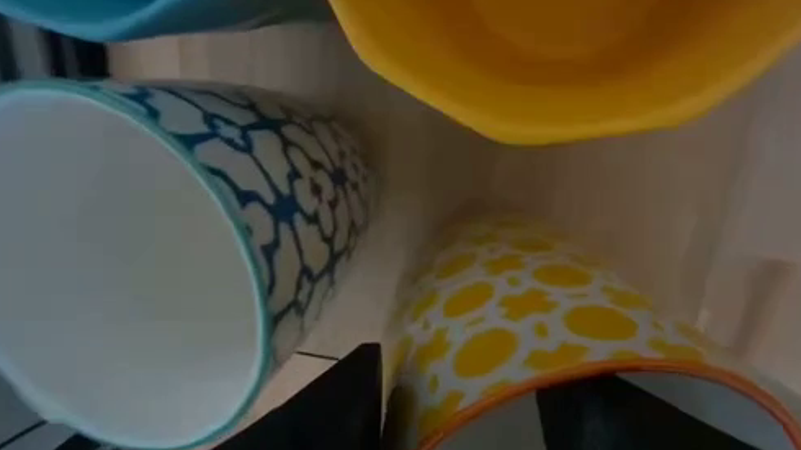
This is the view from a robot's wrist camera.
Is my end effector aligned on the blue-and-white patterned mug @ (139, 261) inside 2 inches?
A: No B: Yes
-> A: No
